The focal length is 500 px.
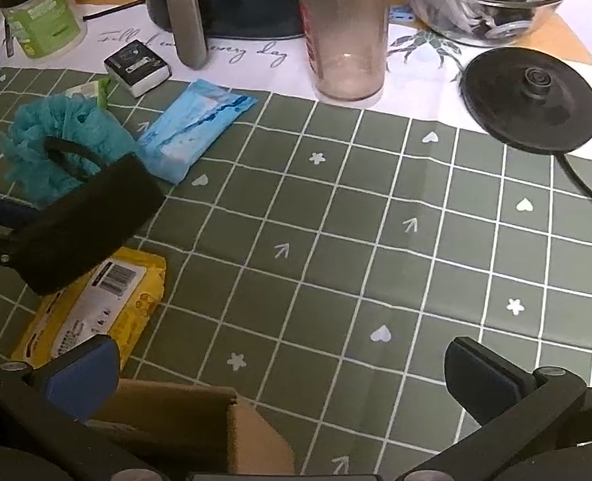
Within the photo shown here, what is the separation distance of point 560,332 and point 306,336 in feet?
0.643

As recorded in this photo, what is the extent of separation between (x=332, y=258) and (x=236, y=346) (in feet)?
0.335

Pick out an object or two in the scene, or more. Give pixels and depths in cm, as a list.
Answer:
- small black box (138, 68): 50.9 cm
- blue wipes pack (195, 128): 46.6 cm
- yellow wipes pack (98, 311): 34.7 cm
- brown cardboard box (185, 424): 22.1 cm
- shaker bottle (345, 4): 36.5 cm

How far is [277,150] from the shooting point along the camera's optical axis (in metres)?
0.459

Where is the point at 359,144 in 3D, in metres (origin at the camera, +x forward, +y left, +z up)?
(0.453, -0.058, 0.089)

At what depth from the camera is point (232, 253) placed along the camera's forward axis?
1.335ft

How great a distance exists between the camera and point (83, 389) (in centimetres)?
10.6

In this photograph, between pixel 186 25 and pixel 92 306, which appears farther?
pixel 186 25

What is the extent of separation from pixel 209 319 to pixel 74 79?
37.7 centimetres

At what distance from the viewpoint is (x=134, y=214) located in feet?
1.035

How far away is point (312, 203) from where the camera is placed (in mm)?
423

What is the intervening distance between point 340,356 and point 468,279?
0.117m

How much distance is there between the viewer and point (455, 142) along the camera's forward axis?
1.454 feet

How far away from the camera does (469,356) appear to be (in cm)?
11.8

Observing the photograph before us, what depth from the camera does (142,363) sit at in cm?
36.5

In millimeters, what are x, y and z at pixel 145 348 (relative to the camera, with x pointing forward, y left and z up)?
(372, 117, -85)

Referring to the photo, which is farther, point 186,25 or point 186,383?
point 186,25
